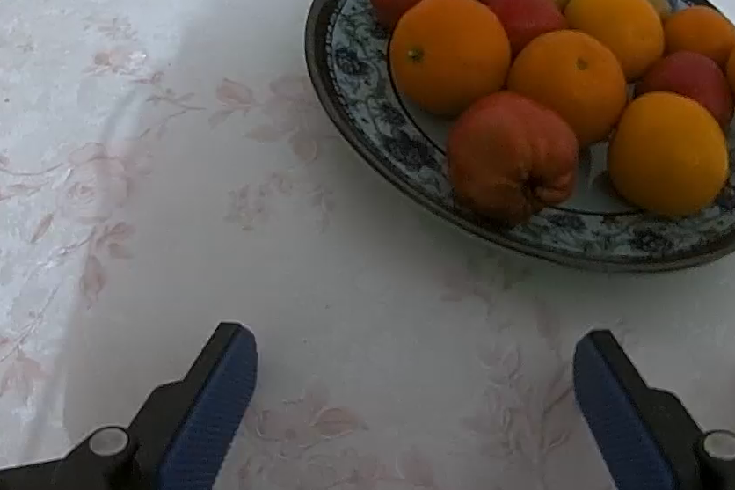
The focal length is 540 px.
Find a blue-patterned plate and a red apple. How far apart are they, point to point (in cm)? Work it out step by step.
Blue-patterned plate: at (597, 232), depth ≈ 13.9 cm
Red apple: at (513, 153), depth ≈ 12.0 cm
Gap across the image ≈ 3.3 cm
Depth gap = 13.9 - 12.0 = 1.9 cm
Total distance = √(gap across the image² + depth gap²) = √(3.3² + 1.9²) = 3.8 cm
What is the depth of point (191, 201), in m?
0.144
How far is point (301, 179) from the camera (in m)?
0.152
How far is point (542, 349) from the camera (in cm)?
12.8
